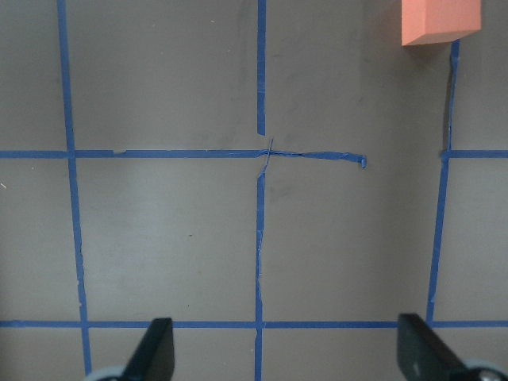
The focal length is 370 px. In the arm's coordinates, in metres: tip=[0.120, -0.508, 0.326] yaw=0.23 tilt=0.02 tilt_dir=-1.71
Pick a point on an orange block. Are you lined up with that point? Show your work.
Orange block: at (431, 21)
Spot straight below the gripper: (267, 205)
Offset right in the picture ≈ 0.176 m
Offset up in the picture ≈ 0.207 m
Picture right, in the arm's axes = (cos(yaw), sin(yaw)) = (cos(0.23), sin(0.23)) = (0.974, 0.228)
Picture up, in the arm's axes = (-sin(yaw), cos(yaw)) = (-0.228, 0.974)
Move = offset right × picture right + offset up × picture up = 0.176 × (0.974, 0.228) + 0.207 × (-0.228, 0.974) = (0.124, 0.242) m
New position = tip + move = (0.120, -0.508) + (0.124, 0.242) = (0.244, -0.266) m
Distance to move = √(0.124² + 0.242²) = 0.272 m
Lined up (within 0.02 m)? 0.272 ≥ 0.02, so no
